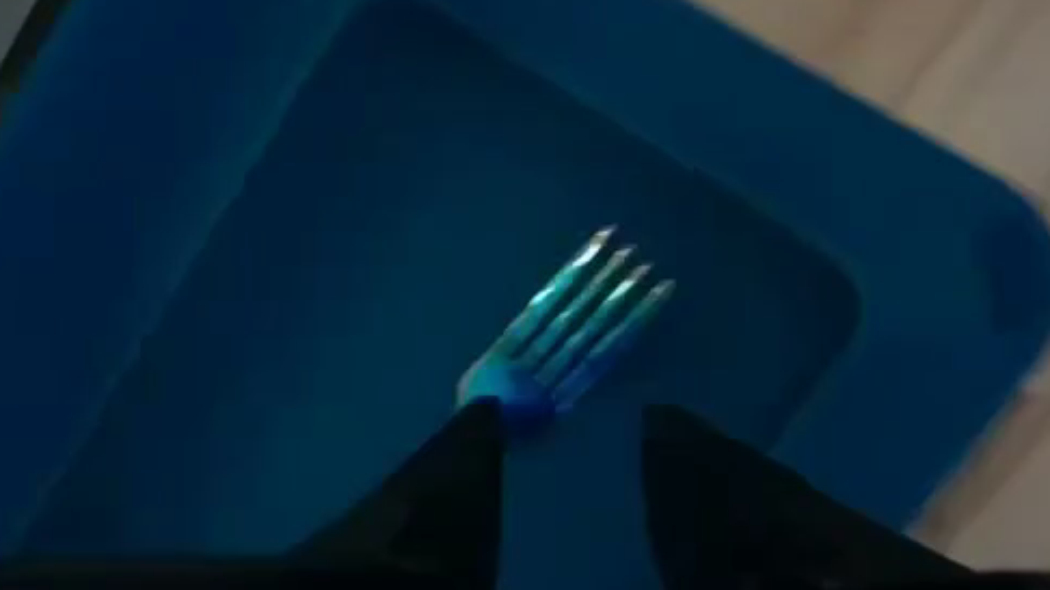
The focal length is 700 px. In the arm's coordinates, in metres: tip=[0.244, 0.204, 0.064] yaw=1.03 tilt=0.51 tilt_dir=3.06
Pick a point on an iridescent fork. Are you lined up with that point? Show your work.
Iridescent fork: pixel (567, 340)
Where the gripper would land: (635, 417)
Error right in the picture ≈ -0.017 m
Error up in the picture ≈ 0.020 m
Picture right, in the arm's axes = (cos(yaw), sin(yaw)) = (cos(1.03), sin(1.03)) = (0.515, 0.857)
Picture up, in the arm's axes = (-sin(yaw), cos(yaw)) = (-0.857, 0.515)
Move = error right · picture right + error up · picture up = -0.017 · (0.515, 0.857) + 0.020 · (-0.857, 0.515) = (-0.026, -0.004) m
New position = tip + move = (0.244, 0.204) + (-0.026, -0.004) = (0.218, 0.200) m
Distance to move = √((-0.026)² + (-0.004)²) = 0.026 m
Lined up (within 0.02 m)? 0.026 ≥ 0.02, so no
